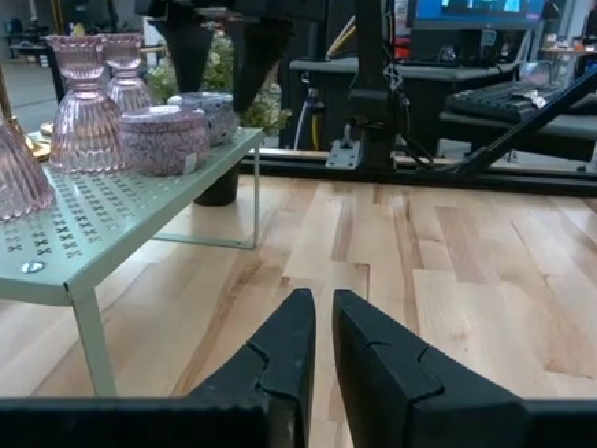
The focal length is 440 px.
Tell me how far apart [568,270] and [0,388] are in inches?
21.00

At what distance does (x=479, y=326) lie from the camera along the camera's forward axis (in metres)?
0.388

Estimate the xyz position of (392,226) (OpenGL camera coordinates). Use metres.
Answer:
(0.118, -0.004, -0.565)

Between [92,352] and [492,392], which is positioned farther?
[92,352]

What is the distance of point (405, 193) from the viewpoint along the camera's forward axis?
0.663 meters

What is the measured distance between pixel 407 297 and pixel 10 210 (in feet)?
1.084

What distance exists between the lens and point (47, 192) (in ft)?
0.862

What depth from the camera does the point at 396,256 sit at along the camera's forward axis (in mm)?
496

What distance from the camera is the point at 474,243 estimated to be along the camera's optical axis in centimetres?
52.7

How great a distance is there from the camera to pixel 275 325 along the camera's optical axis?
8.4 cm

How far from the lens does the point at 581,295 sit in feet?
1.430

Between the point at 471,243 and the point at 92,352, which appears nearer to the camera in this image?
the point at 92,352

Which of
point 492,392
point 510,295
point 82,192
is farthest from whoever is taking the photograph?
point 510,295

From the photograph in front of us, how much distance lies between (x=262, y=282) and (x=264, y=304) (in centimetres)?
3.6

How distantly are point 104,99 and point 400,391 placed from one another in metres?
0.339

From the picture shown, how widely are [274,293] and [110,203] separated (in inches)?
8.03

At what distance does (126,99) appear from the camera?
0.350m

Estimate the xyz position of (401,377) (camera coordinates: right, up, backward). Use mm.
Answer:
(15, -22, -65)

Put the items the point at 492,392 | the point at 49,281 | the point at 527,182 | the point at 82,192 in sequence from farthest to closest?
the point at 527,182
the point at 82,192
the point at 49,281
the point at 492,392

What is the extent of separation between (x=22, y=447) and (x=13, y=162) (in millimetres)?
261

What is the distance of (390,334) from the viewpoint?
3.13 inches

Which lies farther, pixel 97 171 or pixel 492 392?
pixel 97 171

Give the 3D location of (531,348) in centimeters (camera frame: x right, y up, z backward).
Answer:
(18.8, -10.1, -36.1)
